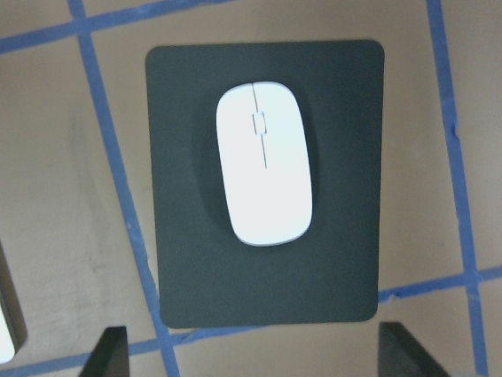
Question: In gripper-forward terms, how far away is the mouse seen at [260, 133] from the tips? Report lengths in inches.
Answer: Approx. 4.6 inches

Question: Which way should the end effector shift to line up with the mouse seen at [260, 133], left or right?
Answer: Right

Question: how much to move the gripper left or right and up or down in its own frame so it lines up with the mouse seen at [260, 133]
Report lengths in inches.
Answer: Right 0.5 inches and up 3.2 inches

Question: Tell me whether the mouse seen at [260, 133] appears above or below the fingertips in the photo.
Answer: Above

